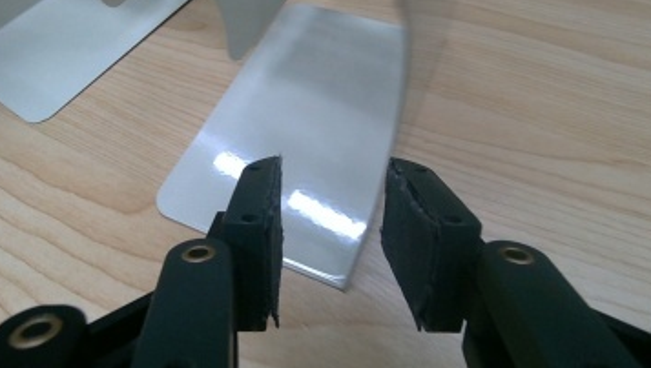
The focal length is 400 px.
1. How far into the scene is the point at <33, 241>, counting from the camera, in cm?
~15.1 cm
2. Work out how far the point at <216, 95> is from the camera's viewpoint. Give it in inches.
~7.3 in
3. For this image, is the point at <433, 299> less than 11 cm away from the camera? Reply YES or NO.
YES
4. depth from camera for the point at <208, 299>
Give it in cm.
~5.9 cm
